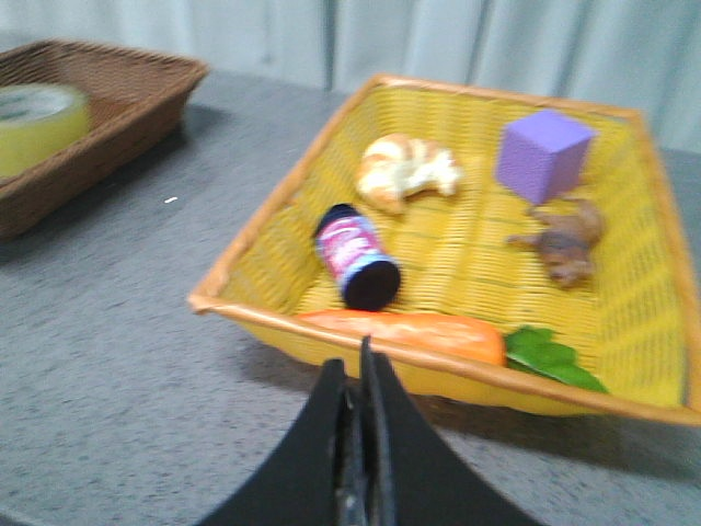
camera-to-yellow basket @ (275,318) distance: 0.294 m
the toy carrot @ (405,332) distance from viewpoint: 0.335 m
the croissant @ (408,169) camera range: 0.499 m
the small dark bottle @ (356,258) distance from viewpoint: 0.371 m
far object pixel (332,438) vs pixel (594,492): pixel (594,492)
